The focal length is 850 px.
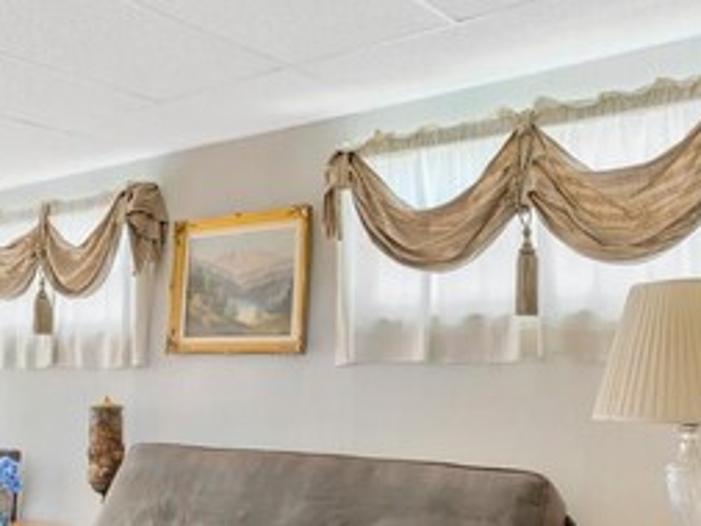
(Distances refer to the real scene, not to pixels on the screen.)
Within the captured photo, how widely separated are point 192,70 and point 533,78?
3.73 feet

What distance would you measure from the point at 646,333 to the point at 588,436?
70cm

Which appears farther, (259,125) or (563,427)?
(259,125)

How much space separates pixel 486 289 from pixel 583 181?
487mm

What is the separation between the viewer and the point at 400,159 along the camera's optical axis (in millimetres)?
3198

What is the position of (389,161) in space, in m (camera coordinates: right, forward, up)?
(0.13, 3.22, 0.36)

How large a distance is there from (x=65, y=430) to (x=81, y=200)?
1.17 meters

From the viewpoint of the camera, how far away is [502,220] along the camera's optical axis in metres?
2.87

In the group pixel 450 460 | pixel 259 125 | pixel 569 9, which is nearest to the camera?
pixel 569 9

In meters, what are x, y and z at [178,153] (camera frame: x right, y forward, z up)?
(-0.80, 3.92, 0.49)

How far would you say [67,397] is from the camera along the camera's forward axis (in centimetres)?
421

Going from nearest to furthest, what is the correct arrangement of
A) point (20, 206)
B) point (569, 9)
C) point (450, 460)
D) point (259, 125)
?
point (569, 9), point (450, 460), point (259, 125), point (20, 206)

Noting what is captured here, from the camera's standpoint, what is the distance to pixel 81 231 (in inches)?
165

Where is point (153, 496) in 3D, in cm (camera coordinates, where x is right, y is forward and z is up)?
(-80, 330, -95)

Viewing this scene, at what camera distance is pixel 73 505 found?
161 inches

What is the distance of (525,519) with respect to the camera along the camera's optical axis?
100 inches

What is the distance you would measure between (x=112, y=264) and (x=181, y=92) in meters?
1.20

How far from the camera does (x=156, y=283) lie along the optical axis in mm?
3905

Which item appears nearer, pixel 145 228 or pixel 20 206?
pixel 145 228

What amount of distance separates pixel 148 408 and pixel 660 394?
97.8 inches

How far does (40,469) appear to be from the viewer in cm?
428

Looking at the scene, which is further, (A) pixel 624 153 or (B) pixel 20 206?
(B) pixel 20 206

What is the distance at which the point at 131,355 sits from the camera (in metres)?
3.90
